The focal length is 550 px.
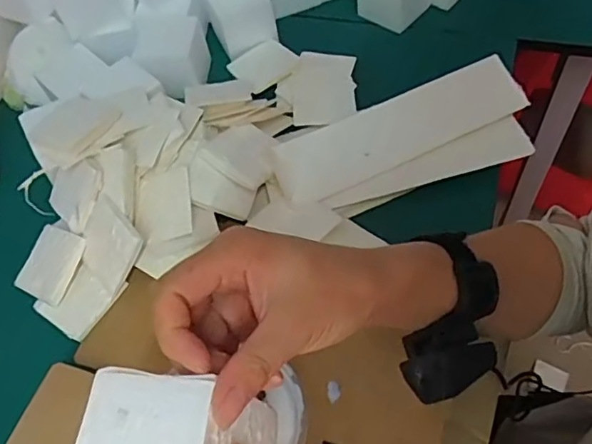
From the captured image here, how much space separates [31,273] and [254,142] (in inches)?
9.82

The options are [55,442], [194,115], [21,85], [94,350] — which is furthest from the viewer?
[21,85]

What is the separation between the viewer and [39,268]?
20.90 inches

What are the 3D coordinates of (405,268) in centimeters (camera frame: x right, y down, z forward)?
(5.9, 2.5, 30.0)

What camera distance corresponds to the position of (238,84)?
0.63 metres

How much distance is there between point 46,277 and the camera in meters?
0.52

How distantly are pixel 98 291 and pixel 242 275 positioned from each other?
299 mm

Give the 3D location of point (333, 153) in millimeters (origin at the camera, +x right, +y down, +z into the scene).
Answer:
(37, -67, 545)

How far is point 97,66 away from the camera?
0.61 meters

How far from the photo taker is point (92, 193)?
52.3cm

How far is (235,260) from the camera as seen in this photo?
0.26 metres

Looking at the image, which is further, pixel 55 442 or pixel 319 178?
pixel 319 178

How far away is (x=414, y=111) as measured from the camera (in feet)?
1.81

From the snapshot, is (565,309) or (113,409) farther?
(565,309)

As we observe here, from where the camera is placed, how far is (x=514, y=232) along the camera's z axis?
393 mm

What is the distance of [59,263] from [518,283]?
1.323 feet

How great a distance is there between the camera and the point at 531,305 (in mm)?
372

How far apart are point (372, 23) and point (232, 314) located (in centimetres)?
50.9

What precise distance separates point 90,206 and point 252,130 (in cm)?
17.2

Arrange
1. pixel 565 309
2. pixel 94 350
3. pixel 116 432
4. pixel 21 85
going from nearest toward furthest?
pixel 116 432, pixel 565 309, pixel 94 350, pixel 21 85

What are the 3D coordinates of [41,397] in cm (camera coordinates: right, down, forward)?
(-20.4, 14.1, 44.3)

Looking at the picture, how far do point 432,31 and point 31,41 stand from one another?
47.6cm

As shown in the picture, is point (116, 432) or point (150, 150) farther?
point (150, 150)
